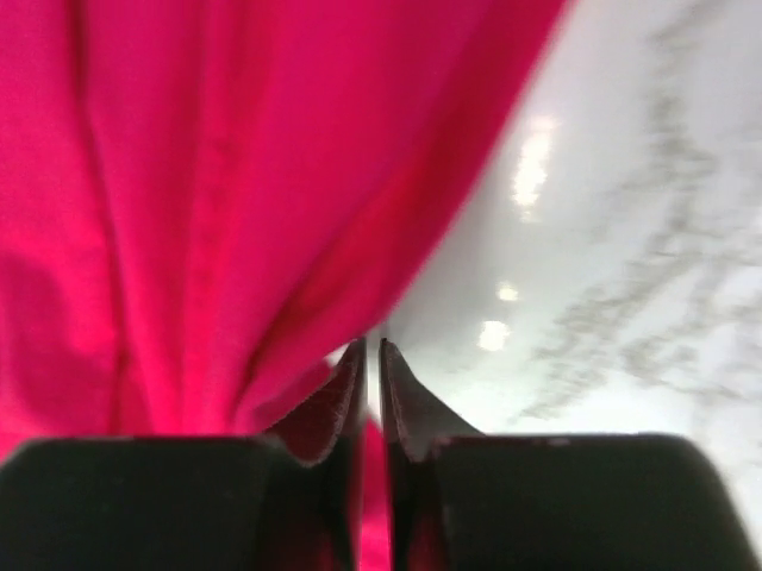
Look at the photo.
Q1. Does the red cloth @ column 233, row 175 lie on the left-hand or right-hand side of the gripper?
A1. Left

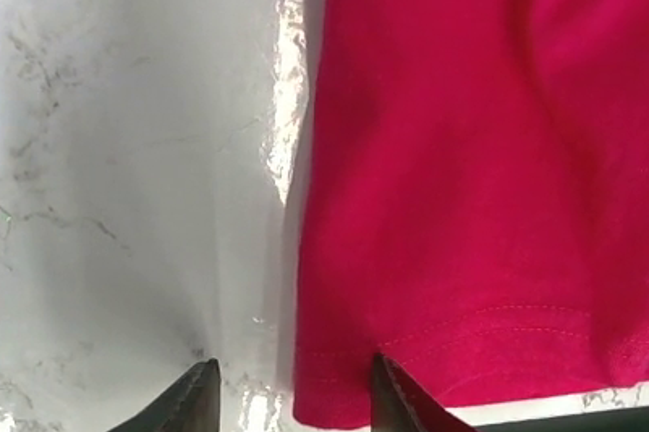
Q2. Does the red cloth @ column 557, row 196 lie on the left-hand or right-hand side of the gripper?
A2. Right

